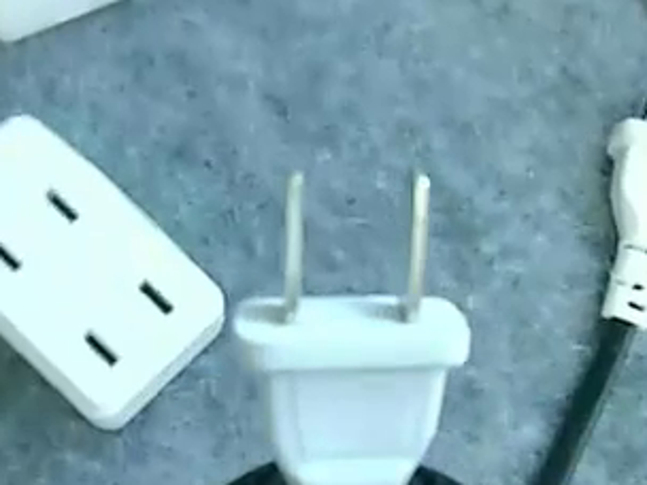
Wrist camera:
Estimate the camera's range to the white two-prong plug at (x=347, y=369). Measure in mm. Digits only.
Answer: 105
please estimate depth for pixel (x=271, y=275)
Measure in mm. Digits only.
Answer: 182
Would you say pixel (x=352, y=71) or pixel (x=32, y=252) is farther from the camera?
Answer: pixel (x=352, y=71)
